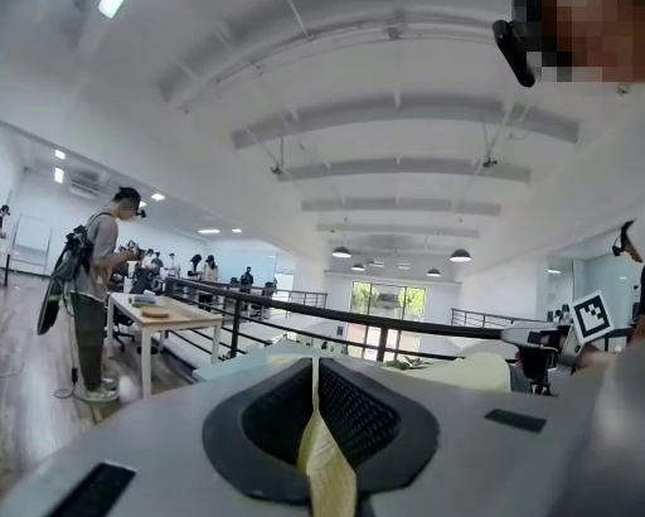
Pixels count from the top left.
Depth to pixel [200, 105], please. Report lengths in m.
Roughly 2.043 metres.
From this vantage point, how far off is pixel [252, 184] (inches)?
Roughly 154.3 inches.
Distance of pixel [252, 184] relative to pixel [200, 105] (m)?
I get 1.981 metres.
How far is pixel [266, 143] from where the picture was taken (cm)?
Roughly 325.6 centimetres.
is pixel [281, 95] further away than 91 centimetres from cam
yep
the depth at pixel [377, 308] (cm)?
The camera is 652.0 centimetres from pixel [377, 308].
